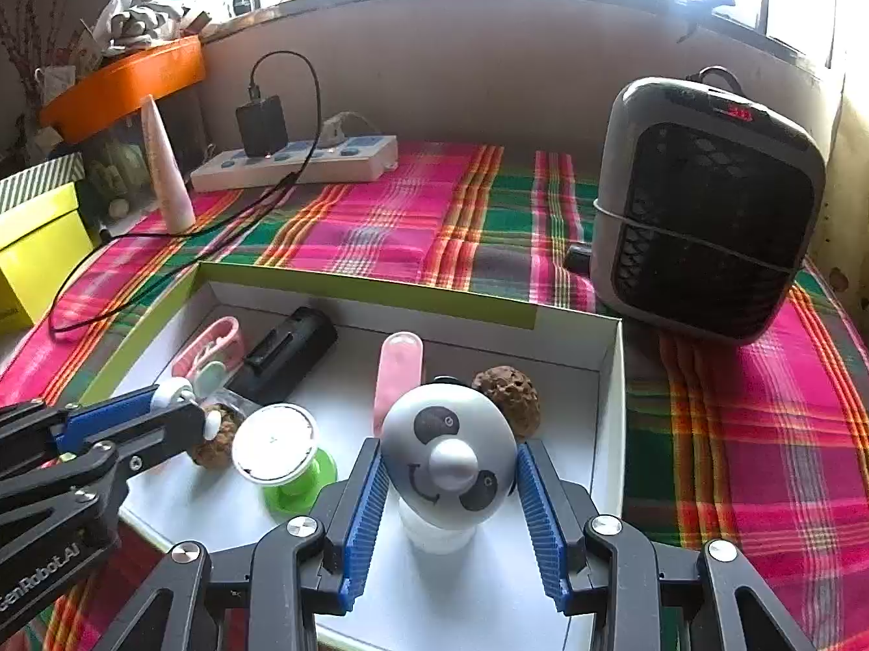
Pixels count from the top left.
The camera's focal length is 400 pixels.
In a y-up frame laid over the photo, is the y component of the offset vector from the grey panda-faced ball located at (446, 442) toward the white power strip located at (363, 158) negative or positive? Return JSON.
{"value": "positive"}

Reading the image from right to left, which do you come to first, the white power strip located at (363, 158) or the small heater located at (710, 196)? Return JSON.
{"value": "the small heater"}

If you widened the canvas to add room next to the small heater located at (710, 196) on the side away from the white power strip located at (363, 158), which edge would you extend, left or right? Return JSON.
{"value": "right"}

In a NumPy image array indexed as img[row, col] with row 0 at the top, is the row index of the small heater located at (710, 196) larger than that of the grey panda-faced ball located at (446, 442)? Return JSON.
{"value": "no"}

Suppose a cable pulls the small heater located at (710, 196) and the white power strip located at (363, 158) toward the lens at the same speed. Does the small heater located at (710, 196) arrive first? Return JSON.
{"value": "yes"}

